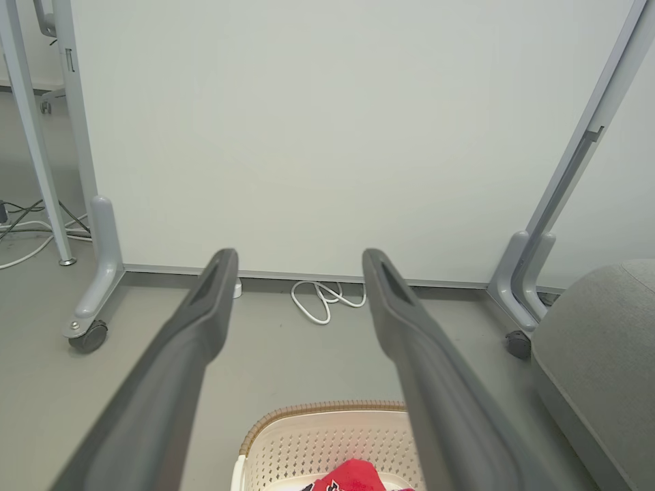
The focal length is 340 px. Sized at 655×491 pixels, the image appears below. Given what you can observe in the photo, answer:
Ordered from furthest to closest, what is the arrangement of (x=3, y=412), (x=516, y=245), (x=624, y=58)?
1. (x=516, y=245)
2. (x=624, y=58)
3. (x=3, y=412)

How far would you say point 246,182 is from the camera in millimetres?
668

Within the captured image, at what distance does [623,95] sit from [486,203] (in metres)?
0.33

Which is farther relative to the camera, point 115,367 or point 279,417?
point 115,367

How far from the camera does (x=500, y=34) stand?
22.92 inches

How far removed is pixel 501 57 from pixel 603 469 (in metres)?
0.69

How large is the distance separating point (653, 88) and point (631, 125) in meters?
0.08

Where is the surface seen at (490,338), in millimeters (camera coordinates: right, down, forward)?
(399, 228, 841)

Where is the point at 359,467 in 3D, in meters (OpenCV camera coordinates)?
(0.046, 0.315, 0.480)

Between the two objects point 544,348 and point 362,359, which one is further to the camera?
point 362,359

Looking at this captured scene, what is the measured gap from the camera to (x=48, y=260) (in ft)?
2.68

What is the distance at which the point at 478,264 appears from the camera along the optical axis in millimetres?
867

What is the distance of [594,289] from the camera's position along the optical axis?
55.7 centimetres

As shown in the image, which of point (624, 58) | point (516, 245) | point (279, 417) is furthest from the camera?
point (516, 245)

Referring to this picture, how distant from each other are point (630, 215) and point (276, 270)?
2.907ft

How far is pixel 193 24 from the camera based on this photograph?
0.51 m

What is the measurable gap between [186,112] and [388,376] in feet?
2.11

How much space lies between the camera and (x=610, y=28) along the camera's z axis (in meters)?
0.60

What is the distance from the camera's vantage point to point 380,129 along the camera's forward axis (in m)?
0.65

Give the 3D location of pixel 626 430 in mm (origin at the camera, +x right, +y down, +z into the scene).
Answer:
(411, 255, 463)

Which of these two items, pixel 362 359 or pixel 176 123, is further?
pixel 362 359

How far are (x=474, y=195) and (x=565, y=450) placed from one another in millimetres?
516

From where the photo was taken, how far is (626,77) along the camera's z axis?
65.0 centimetres
